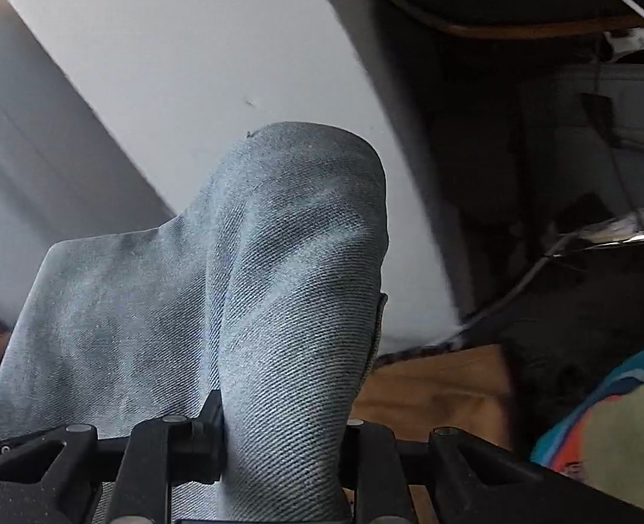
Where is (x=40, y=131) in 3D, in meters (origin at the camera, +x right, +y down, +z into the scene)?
(-0.473, -0.236, 0.623)

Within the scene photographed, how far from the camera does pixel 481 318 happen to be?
46.9 centimetres

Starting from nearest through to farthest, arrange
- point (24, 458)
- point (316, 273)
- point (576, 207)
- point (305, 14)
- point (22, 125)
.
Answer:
point (24, 458) → point (316, 273) → point (305, 14) → point (576, 207) → point (22, 125)

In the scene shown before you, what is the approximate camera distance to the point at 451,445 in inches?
3.17

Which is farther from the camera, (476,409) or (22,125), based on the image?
(22,125)

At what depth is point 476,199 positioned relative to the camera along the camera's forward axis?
0.671 metres

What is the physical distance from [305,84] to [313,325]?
10.62 inches

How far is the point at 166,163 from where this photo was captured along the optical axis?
399mm

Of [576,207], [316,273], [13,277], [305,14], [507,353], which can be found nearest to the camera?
[316,273]

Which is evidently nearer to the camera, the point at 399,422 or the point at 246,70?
the point at 246,70

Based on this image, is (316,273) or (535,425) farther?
(535,425)

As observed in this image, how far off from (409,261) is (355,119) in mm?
163

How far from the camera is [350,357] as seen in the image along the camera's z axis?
0.102 metres

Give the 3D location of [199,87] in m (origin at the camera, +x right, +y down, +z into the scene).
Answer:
(-0.097, -0.147, 0.337)

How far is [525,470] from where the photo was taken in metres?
0.071

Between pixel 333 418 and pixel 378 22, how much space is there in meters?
0.482

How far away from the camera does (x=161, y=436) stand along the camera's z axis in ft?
0.264

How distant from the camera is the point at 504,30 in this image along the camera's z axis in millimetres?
347

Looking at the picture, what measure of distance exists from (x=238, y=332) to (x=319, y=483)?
0.155 feet

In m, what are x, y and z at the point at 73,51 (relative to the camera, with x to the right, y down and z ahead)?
(-0.211, -0.192, 0.313)

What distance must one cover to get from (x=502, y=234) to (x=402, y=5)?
408 millimetres

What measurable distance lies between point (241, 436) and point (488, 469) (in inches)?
2.23

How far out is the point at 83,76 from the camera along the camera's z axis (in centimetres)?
33.3
